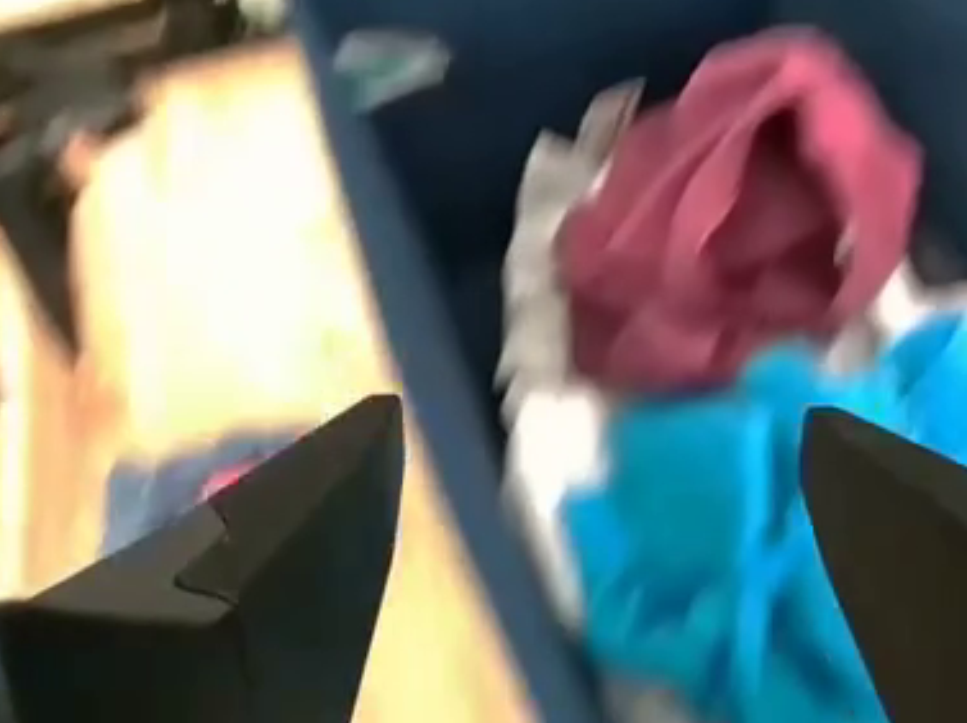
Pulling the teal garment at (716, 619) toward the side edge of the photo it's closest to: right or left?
right
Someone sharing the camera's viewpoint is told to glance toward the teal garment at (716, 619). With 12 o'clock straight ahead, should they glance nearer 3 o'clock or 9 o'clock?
3 o'clock
